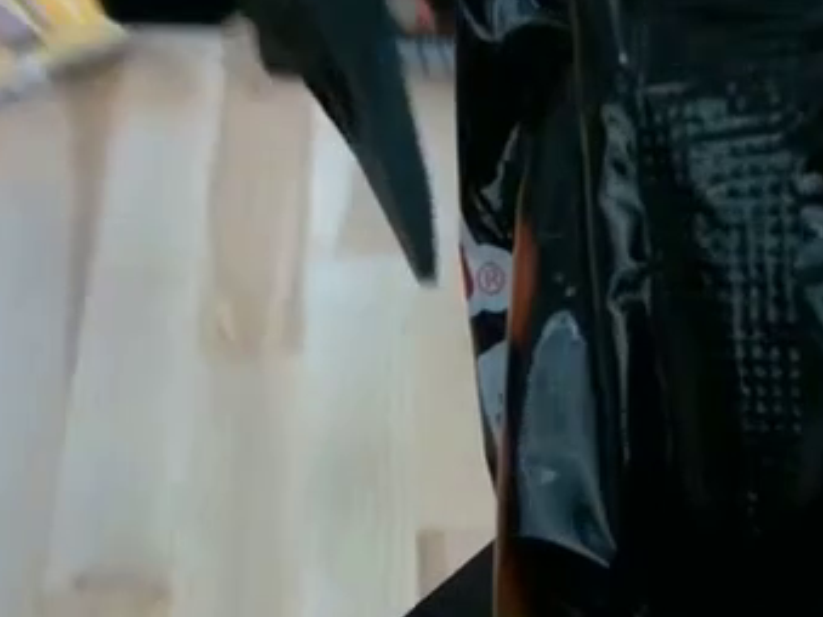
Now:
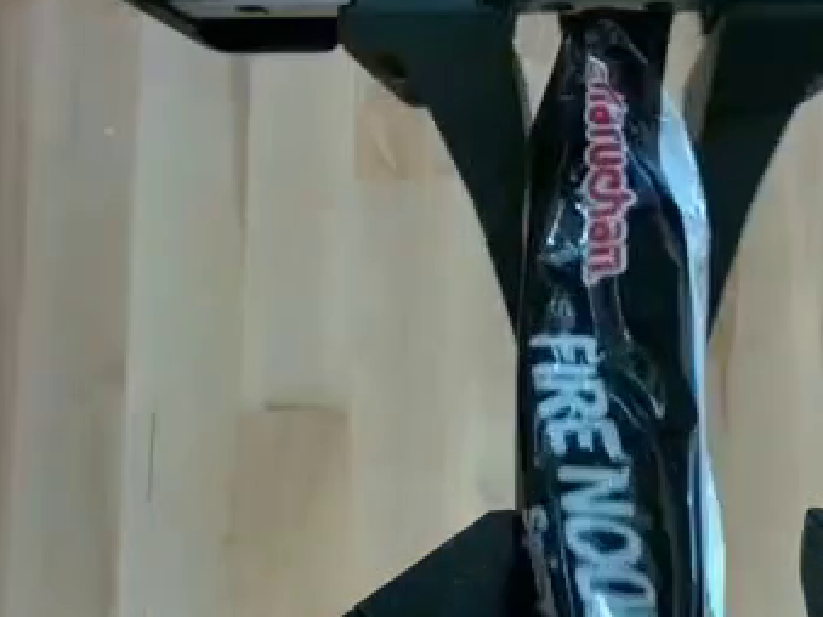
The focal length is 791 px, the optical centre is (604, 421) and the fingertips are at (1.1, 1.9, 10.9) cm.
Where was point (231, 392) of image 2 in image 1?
[30, 571]
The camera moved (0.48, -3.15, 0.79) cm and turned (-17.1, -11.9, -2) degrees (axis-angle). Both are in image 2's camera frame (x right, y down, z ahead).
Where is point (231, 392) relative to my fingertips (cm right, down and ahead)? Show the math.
In image 1: (30, 571)
Lens distortion: small
Corrected for the turn = (30, 571) rotated by (17.1, 11.9, 2) degrees = (254, 314)
Parallax in y = 314 - 392 = -78 px
Pixels from centre = 314 - 421 = -107 px
Depth = (focal length × move down - pixels from centre × move ahead) / parallax = (791 × (-3.15) - (-107) × 0.79) / (-78) = (-2491.65 - (-84.53)) / (-78) = -2407.12 / (-78) = 30.9 cm
Right of the camera = (x - centre x) × depth / focal length = (231 - 604) × 30.9 / 791 = -14.6 cm
Down from the camera = (y - centre y) × depth / focal length = (392 - 421) × 30.9 / 791 = -1.1 cm
From the fingertips = (right, down, depth) - fingertips = (-14.6, -1.1, 30.9) - (1.1, 1.9, 10.9) = (-15.7, -3.0, 20.0) cm
Between the fingers? no
